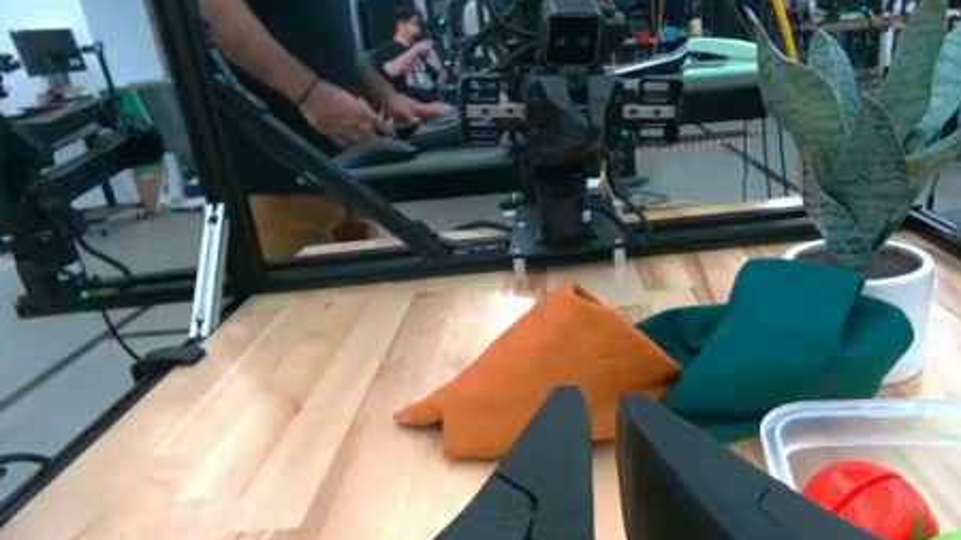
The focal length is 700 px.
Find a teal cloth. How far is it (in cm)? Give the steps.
Position in the image: (801, 340)
Endpoints: (684, 369), (887, 303)
Apparent span = sqrt((887 - 684)^2 + (369 - 303)^2) = 213 px
True span ≈ 12.2 cm
Distance from the camera = focal length * true span / apparent span = 700 * 12.2 / 213 = 40.1 cm
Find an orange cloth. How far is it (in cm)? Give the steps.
Position in the image: (569, 346)
Endpoints: (462, 458), (630, 327)
Apparent span = sqrt((630 - 462)^2 + (458 - 327)^2) = 213 px
True span ≈ 13.2 cm
Distance from the camera = focal length * true span / apparent span = 700 * 13.2 / 213 = 43.4 cm
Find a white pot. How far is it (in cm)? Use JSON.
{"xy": [906, 289], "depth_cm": 43.6}
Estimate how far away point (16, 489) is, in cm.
45.1
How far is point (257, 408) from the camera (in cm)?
53.4
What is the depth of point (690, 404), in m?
0.420
